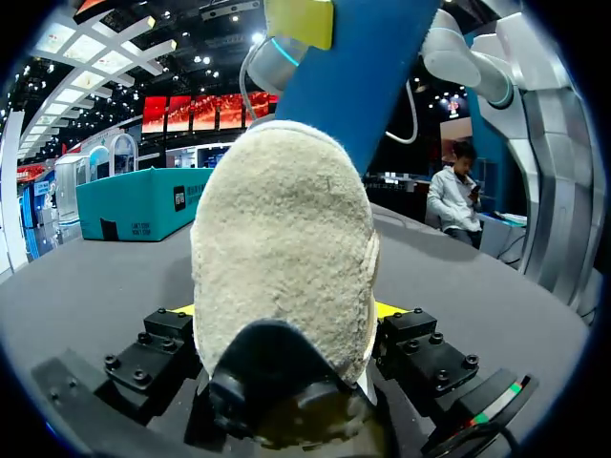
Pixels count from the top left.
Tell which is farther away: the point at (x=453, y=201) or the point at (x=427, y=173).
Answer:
The point at (x=427, y=173)
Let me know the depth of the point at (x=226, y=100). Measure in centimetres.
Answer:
Around 493 cm
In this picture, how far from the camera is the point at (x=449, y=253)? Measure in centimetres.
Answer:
Around 27 cm
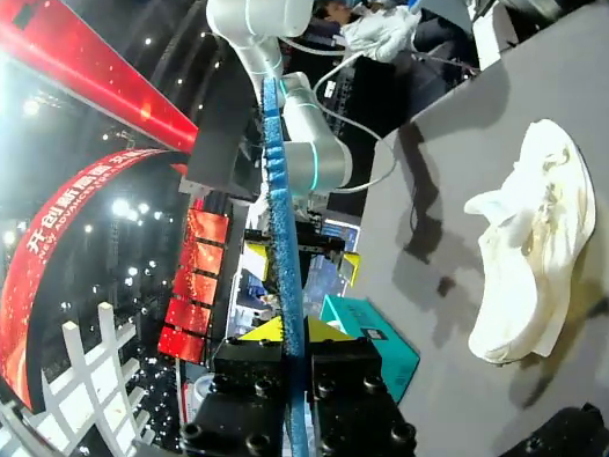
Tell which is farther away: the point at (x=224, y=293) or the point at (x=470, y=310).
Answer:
The point at (x=224, y=293)
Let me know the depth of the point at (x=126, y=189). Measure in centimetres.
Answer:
Around 399 cm
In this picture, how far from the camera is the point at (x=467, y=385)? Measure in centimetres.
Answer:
Around 26 cm
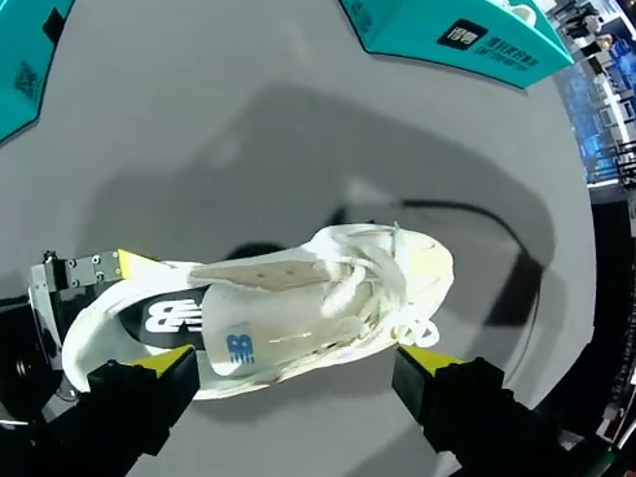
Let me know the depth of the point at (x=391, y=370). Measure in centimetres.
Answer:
Around 25 cm
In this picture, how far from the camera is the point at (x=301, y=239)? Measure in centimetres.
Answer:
Around 24 cm
